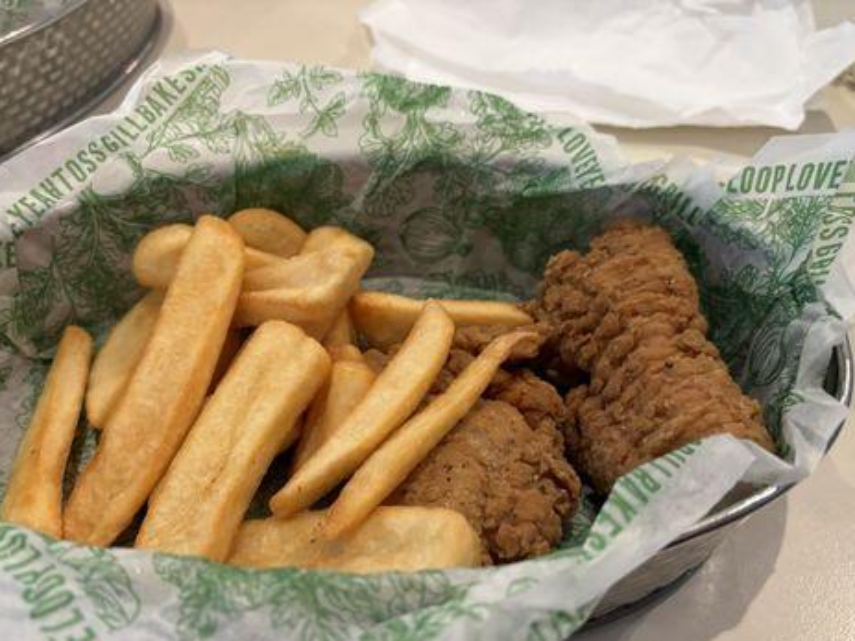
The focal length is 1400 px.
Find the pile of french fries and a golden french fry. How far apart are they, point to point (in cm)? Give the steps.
Pile of french fries: pixel (259, 401), depth ~ 34.1 cm
Golden french fry: pixel (161, 387), depth ~ 34.8 cm
Gap in the image plane ~ 2.5 cm
Depth gap = 34.8 - 34.1 = 0.7 cm
Straight-line distance = sqrt(gap in the image plane**2 + depth gap**2) = sqrt(2.5**2 + 0.7**2) = 2.6 cm
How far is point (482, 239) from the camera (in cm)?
42.7
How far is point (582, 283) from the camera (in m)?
0.37
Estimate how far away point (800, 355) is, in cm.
34.2
